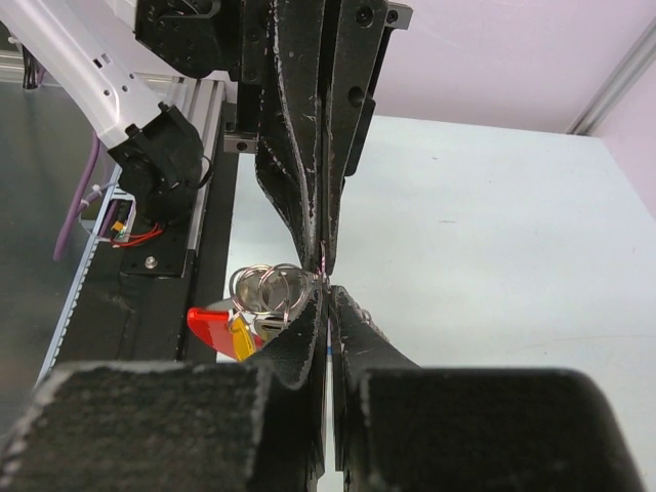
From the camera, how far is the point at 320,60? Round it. ~18 cm.
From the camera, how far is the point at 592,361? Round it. ~50 cm.
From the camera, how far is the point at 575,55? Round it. ~71 cm.
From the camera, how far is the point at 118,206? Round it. ~53 cm.
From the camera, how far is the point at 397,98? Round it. ~77 cm.
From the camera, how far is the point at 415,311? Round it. ~51 cm.
